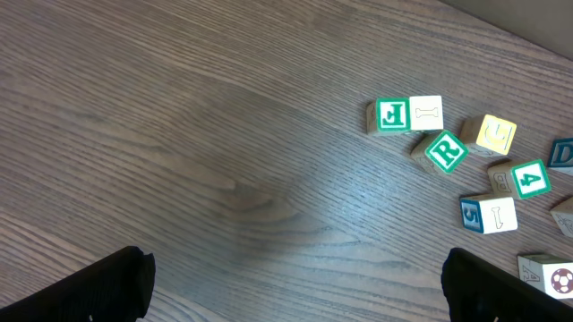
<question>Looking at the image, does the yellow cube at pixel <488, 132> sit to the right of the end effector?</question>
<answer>Yes</answer>
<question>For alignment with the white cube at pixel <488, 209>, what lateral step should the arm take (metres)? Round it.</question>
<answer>Right: 0.18 metres</answer>
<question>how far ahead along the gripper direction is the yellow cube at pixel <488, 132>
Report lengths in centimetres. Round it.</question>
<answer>Approx. 17 centimetres</answer>
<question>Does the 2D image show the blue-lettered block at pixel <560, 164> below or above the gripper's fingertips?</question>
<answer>Above</answer>
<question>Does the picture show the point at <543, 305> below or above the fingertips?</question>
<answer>Below</answer>
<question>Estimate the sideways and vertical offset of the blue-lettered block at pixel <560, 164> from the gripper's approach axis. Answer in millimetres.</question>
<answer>Right: 260 millimetres, down: 50 millimetres</answer>
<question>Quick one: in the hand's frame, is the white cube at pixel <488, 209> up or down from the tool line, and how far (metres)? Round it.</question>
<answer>Down: 0.08 metres</answer>
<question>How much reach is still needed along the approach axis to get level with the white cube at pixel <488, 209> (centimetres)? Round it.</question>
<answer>Approx. 14 centimetres</answer>
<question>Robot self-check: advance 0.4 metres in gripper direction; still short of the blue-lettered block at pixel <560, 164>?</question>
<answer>No</answer>
